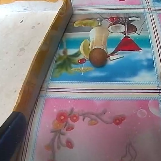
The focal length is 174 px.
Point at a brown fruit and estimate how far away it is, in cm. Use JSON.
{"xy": [98, 57], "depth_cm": 19.3}
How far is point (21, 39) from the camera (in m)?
0.25
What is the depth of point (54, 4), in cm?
26.9
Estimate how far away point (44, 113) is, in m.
0.17
